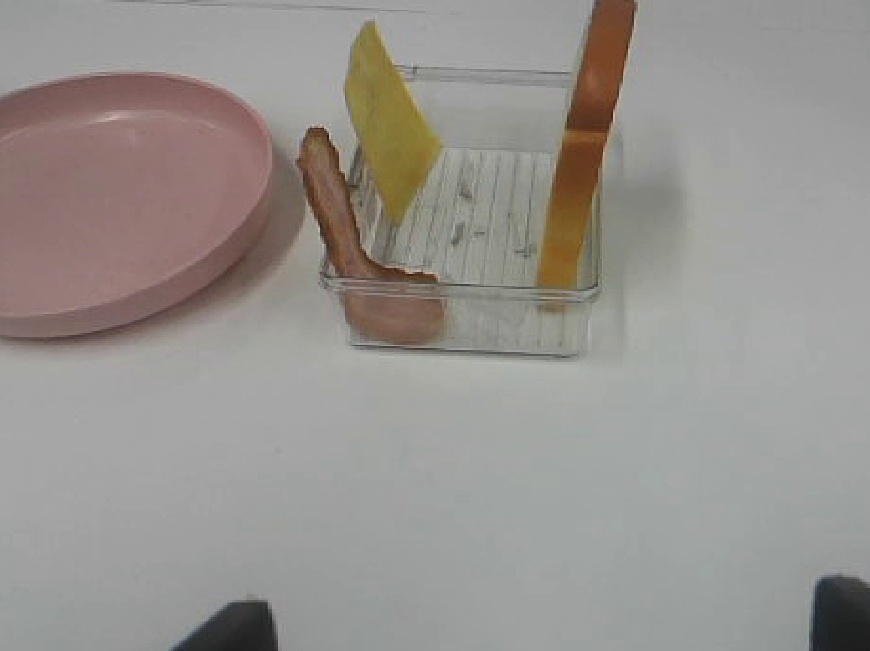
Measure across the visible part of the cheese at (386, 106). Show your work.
Actual size ~ 8.9 cm
Edges: (359, 35), (418, 190)
Size in the image = sqrt((418 - 359)**2 + (190 - 35)**2) = 166 px
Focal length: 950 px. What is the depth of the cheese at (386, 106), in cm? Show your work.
Distance from the camera = focal length * actual size / size in the image = 950 * 8.9 / 166 = 50.9 cm
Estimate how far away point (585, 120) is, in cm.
42.2
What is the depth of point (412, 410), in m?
0.454
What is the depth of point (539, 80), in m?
0.556
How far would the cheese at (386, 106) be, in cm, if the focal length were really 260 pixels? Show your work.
Distance from the camera = focal length * actual size / size in the image = 260 * 8.9 / 166 = 13.9 cm
